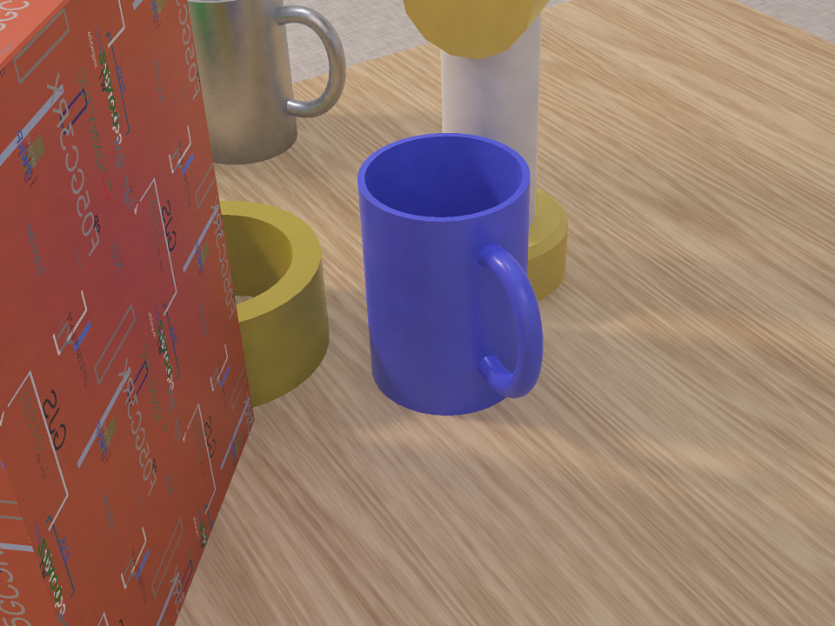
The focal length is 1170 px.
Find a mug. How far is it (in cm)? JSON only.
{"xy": [449, 273], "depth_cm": 46.5}
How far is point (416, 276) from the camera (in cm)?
46.8
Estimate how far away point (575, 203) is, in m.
0.646
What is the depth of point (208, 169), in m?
0.429
